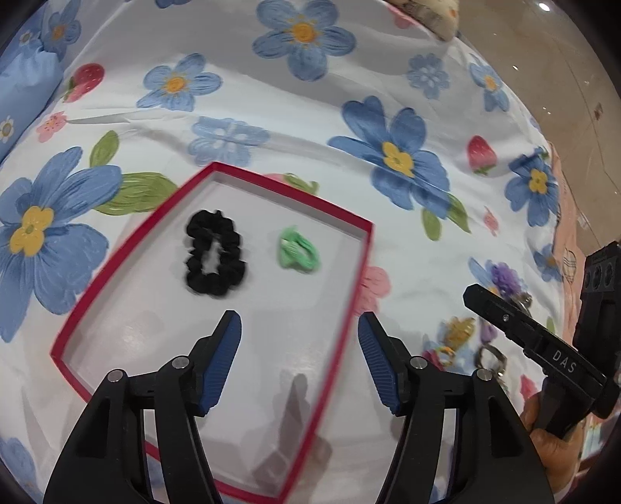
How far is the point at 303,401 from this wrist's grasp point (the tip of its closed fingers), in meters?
0.090

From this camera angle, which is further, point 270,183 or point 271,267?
point 270,183

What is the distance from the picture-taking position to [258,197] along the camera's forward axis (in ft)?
0.936

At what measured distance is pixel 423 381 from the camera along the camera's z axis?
0.206ft

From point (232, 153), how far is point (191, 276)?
0.194 m

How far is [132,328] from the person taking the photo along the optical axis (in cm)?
16.3

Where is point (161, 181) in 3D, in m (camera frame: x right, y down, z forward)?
(-0.173, -0.093, 0.255)

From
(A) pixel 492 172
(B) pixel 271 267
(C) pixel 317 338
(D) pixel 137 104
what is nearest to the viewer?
(C) pixel 317 338

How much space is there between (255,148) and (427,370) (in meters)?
0.329

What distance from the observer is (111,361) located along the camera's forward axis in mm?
140

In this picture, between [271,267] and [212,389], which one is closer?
[212,389]

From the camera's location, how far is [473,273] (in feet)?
1.083

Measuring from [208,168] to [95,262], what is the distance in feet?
0.570

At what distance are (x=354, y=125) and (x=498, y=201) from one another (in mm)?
466

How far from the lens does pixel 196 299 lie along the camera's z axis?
198mm

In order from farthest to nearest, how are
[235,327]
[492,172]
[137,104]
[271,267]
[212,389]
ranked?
[492,172] → [137,104] → [271,267] → [235,327] → [212,389]

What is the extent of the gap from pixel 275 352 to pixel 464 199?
51.0 cm

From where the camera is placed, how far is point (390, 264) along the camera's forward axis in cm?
27.6

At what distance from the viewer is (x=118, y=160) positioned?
0.239m

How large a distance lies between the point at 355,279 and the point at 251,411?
6.49 inches

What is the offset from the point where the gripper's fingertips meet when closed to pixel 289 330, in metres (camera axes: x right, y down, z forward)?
(-0.009, 0.031, 0.072)

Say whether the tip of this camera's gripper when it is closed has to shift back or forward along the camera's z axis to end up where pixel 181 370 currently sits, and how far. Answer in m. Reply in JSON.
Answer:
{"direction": "back", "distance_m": 0.063}

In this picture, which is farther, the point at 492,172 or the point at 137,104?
the point at 492,172

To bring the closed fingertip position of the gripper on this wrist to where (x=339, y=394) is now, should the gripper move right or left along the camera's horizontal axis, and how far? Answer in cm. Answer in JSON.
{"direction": "right", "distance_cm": 3.5}

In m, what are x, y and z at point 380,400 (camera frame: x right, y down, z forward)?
(0.074, 0.133, 0.181)

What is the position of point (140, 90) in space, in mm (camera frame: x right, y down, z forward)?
(-279, -289, 274)

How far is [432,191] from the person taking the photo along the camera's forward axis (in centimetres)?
38.7
